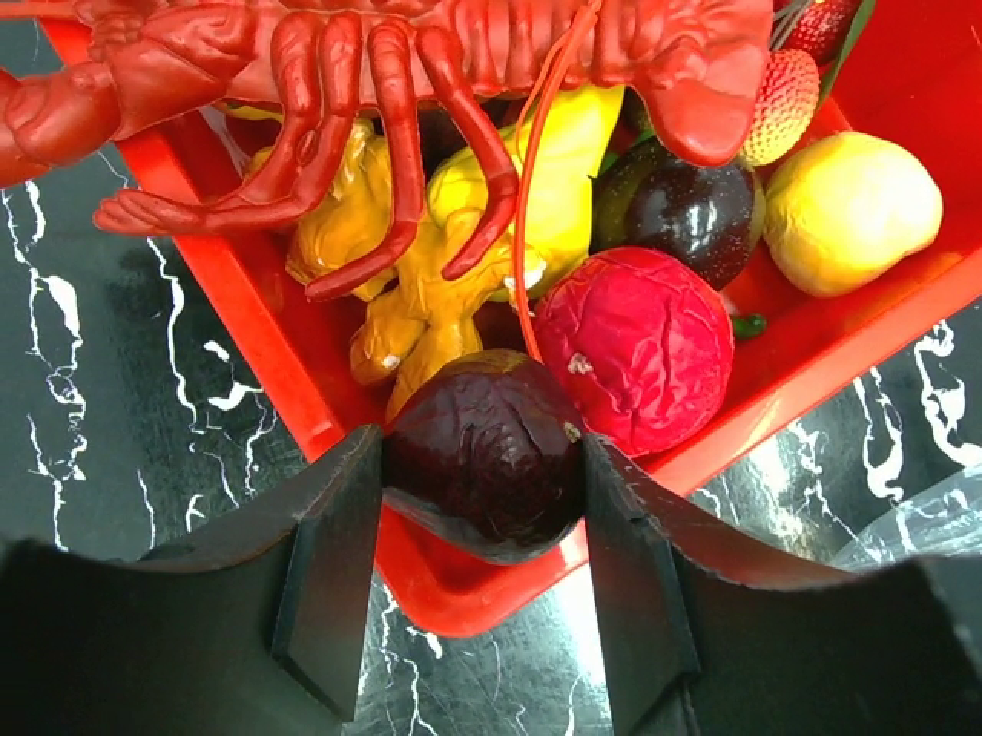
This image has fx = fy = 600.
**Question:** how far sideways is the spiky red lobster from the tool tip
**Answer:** left: 4.2 centimeters

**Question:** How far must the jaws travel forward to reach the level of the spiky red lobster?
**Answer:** around 8.5 centimeters

